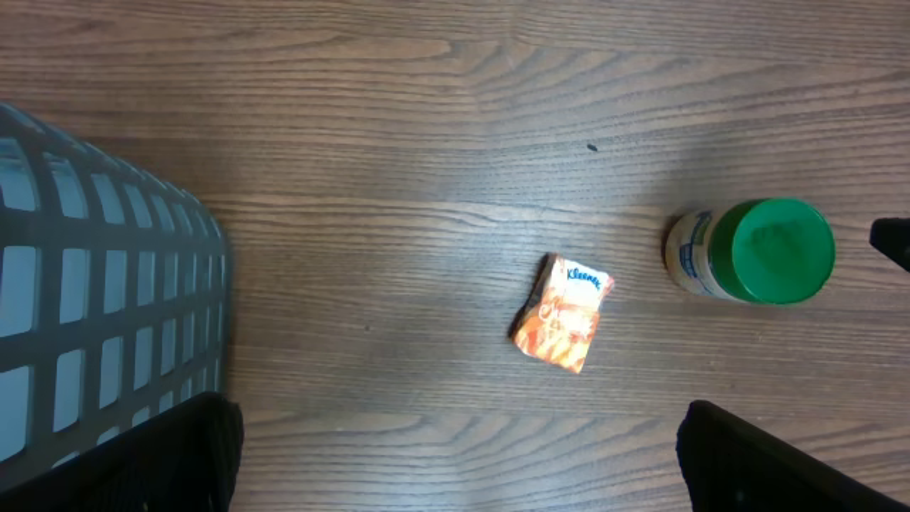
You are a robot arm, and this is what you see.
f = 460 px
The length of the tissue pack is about 7 cm.
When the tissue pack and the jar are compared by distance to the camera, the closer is the jar.
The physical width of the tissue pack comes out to 5 cm.
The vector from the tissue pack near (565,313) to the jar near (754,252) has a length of 12 cm.
